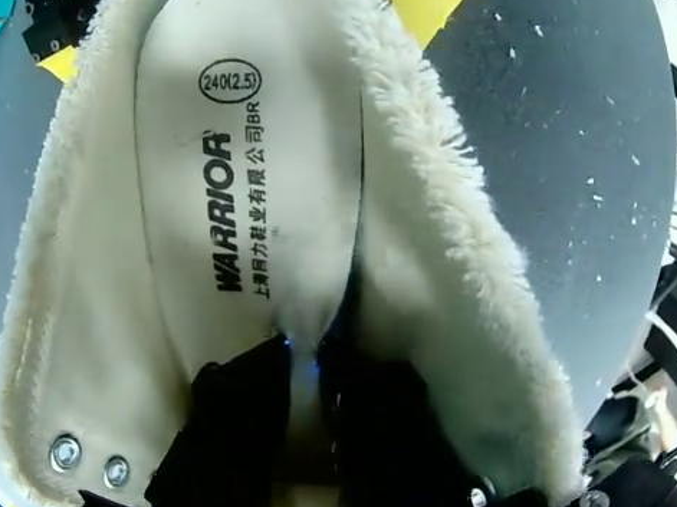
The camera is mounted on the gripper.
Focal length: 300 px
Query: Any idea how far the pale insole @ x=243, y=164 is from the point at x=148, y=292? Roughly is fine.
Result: Approximately 60 millimeters.
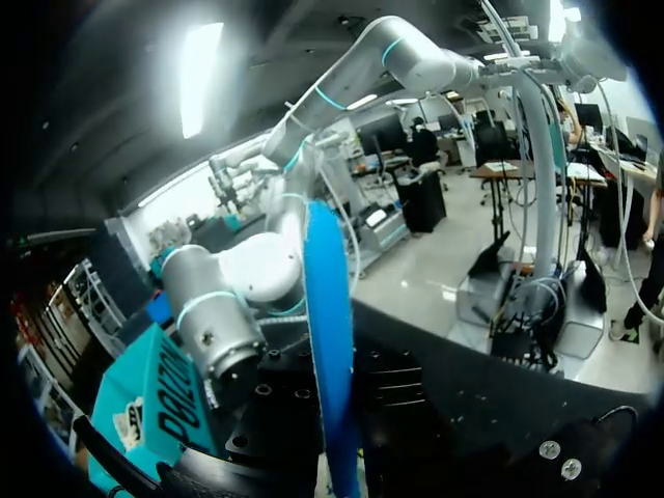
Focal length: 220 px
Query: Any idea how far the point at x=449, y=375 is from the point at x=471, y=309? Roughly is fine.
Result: Approximately 820 millimeters.
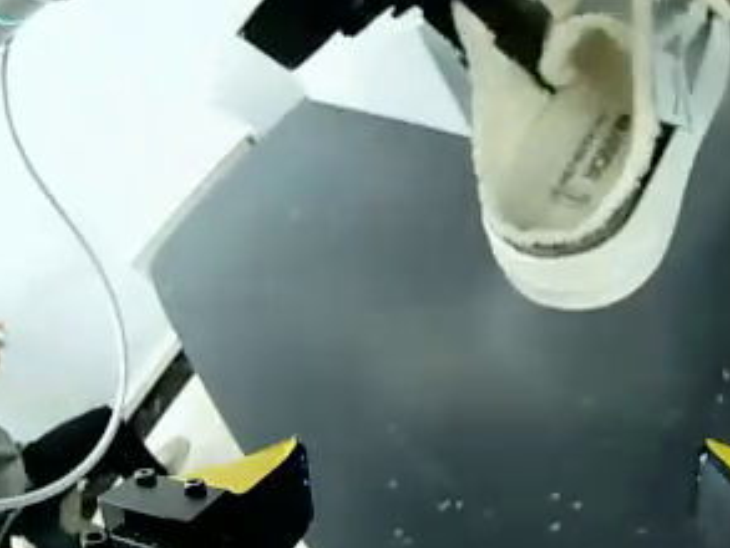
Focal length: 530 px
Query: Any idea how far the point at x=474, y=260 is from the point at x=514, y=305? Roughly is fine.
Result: Approximately 63 millimeters.
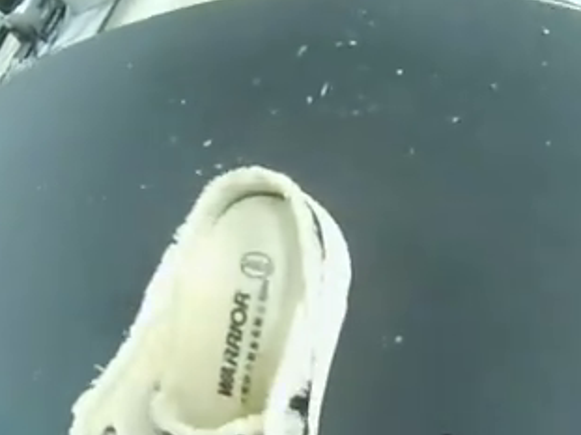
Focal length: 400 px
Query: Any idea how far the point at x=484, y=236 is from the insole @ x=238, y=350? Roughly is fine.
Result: Approximately 130 millimeters.
